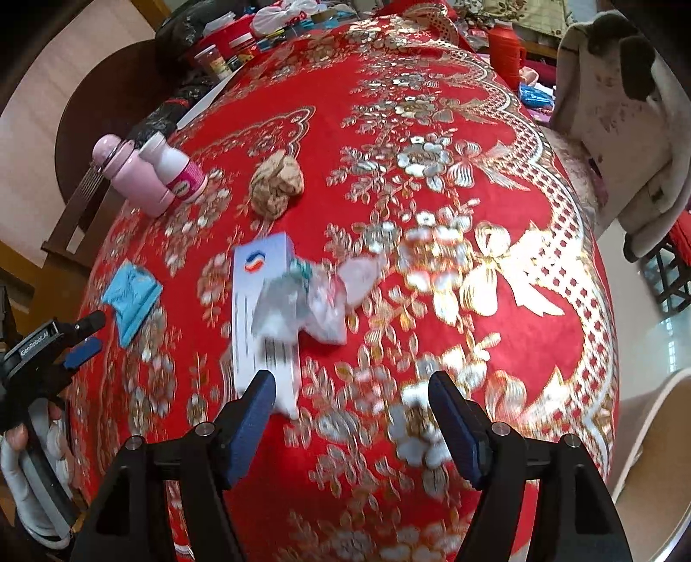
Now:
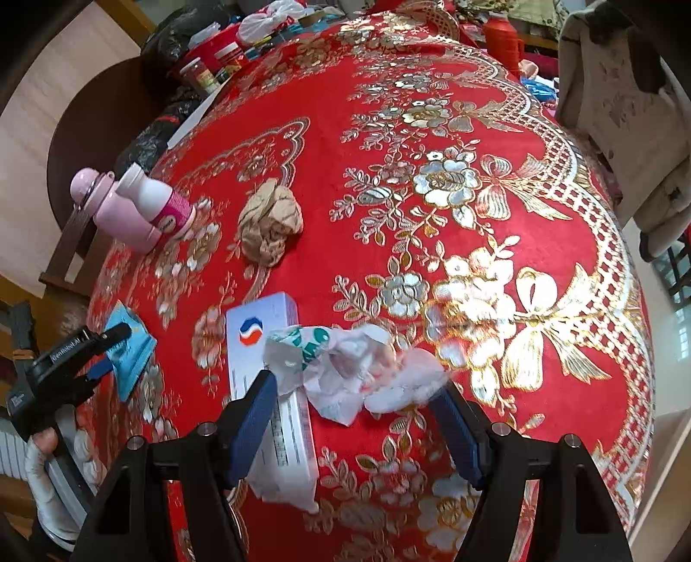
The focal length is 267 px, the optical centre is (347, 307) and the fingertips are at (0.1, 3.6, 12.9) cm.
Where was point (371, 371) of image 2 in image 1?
[351, 293]
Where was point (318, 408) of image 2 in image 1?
[305, 329]
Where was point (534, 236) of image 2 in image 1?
[493, 200]
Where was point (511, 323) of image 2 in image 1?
[468, 260]
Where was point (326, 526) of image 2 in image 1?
[304, 439]
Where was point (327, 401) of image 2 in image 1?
[313, 324]
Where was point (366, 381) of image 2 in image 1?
[347, 302]
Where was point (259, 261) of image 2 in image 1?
[265, 214]
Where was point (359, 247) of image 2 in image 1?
[348, 204]
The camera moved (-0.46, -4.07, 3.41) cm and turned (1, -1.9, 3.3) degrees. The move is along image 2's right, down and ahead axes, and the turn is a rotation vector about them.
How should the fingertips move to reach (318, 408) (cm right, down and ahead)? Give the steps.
Match in image 1: (305, 329)
Lens distortion: too large to triangulate
Depth ~ 13.2 cm
Right of the camera ~ -1.5 cm
Down from the camera ~ 5.3 cm
Offset = (right, down, depth) - fingertips = (-1.5, 5.3, 13.2) - (0.1, 3.6, 12.9) = (-1.6, 1.7, 0.3) cm
Is that point where the fingertips would close? maybe
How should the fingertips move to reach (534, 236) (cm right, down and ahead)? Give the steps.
Match in image 1: (493, 200)
Lens distortion: too large to triangulate
Depth ~ 13.2 cm
Right of the camera ~ 11.6 cm
Down from the camera ~ -4.5 cm
Offset = (right, down, depth) - fingertips = (11.6, -4.5, 13.2) - (0.1, 3.6, 12.9) = (11.5, -8.1, 0.3) cm
Is that point where the fingertips would close? no
